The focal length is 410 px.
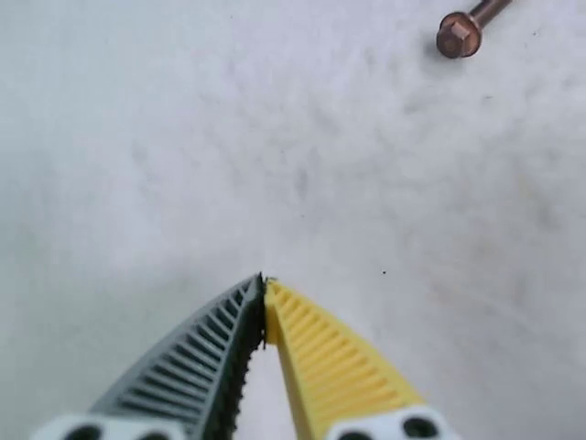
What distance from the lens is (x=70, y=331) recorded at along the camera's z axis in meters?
0.167

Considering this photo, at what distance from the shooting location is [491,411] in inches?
5.82

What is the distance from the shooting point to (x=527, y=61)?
18.2 cm

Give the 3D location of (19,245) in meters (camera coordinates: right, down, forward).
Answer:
(-0.118, 0.011, 0.179)

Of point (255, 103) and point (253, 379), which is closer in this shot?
point (253, 379)

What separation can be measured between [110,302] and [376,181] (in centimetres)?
12.0

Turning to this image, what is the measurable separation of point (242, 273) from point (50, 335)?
81 millimetres

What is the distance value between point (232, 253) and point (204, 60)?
94mm

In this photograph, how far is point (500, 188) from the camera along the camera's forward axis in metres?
0.168

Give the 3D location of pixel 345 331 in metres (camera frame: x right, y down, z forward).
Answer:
(0.013, 0.028, 0.105)

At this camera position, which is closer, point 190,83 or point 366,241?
point 366,241

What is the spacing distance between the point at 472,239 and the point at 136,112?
15.7 centimetres

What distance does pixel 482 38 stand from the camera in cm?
17.3

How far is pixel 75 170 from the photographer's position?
0.186 m

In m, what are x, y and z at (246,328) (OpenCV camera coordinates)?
(-0.012, 0.028, 0.108)

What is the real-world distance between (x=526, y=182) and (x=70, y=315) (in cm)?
19.2

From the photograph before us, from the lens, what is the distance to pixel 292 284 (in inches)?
6.50

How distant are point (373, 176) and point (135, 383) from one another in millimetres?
123

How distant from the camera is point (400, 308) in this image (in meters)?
0.159

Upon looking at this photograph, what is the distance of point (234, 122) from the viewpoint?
18.6 centimetres
